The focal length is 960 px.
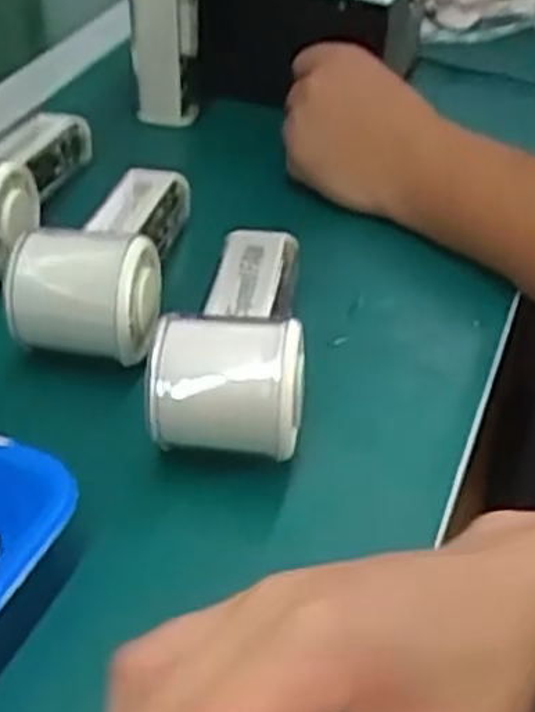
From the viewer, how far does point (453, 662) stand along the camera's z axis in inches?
9.17

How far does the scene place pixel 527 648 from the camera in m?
0.244

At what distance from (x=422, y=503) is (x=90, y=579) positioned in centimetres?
13.9

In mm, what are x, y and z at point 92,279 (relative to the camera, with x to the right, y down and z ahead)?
(-77, -33, 430)

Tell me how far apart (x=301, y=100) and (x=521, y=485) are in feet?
1.097

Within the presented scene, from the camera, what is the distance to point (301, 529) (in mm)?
380

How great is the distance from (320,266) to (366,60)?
122mm

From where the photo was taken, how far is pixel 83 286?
0.432m

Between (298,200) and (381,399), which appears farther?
(298,200)

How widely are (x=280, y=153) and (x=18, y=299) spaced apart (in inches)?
8.55

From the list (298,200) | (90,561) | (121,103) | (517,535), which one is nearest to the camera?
(517,535)

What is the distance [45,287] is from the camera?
43.1cm

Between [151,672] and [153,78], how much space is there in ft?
1.706

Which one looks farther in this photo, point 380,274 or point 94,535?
point 380,274

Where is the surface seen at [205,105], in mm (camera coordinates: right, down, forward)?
(-41, -166, 667)

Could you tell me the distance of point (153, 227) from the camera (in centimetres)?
51.4

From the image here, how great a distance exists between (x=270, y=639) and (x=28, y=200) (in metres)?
0.334

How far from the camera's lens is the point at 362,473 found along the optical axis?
0.407 metres

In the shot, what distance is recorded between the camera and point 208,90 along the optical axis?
72.2cm

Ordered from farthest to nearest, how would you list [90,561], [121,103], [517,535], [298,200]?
[121,103] → [298,200] → [90,561] → [517,535]

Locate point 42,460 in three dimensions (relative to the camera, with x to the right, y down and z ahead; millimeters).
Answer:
(-86, 40, 366)

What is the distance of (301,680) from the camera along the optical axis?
217mm

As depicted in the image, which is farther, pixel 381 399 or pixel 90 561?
pixel 381 399
